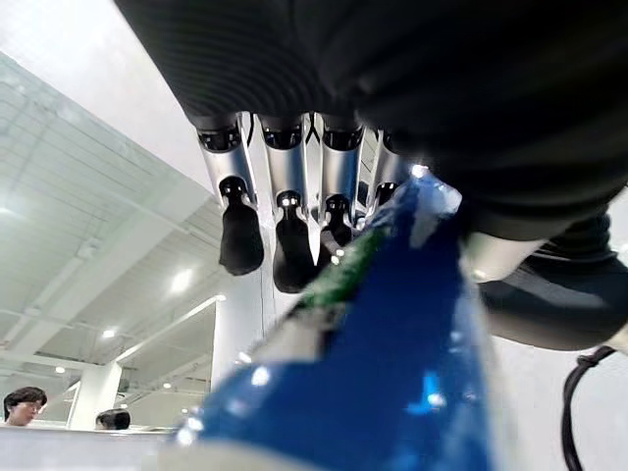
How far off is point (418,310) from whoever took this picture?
around 0.075 m

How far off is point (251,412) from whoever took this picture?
around 0.063 m

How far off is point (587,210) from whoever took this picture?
around 0.063 m

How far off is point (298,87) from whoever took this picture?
around 0.072 m

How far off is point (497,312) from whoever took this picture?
around 0.183 m

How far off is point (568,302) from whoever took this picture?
around 0.172 m

